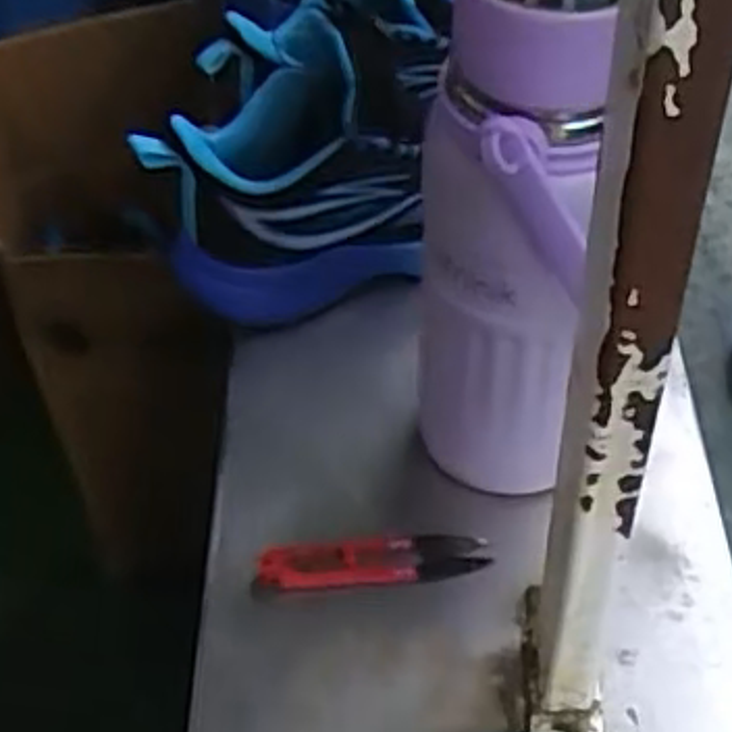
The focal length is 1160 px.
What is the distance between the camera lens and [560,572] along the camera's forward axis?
400mm

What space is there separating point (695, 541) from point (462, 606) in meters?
0.113

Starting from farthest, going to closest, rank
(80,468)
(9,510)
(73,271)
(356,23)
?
(9,510), (80,468), (73,271), (356,23)

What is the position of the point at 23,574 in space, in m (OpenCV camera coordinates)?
(-0.396, 0.243, 1.372)

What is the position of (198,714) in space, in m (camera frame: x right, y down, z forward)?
(-0.069, 0.144, 0.483)

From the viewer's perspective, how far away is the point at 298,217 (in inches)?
23.42

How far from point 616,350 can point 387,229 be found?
0.323m

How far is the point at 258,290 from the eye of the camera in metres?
0.609

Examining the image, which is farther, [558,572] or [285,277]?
[285,277]

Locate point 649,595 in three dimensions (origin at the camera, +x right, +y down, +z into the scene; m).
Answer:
(0.124, 0.100, 0.499)

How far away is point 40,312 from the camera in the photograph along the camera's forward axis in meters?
1.077

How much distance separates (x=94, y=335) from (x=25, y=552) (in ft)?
1.410

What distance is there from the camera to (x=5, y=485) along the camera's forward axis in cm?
141.5

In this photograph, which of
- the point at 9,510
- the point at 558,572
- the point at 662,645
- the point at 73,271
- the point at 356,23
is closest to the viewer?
the point at 558,572

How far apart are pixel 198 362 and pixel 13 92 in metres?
0.454

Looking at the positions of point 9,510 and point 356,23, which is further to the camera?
point 9,510

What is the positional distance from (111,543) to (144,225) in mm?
357

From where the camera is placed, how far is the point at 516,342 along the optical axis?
46.9 centimetres

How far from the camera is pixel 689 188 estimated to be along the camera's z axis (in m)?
0.268

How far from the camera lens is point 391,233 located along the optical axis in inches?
24.38

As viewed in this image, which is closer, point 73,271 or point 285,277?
point 285,277

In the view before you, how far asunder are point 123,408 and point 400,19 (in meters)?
0.613

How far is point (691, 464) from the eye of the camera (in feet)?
1.838
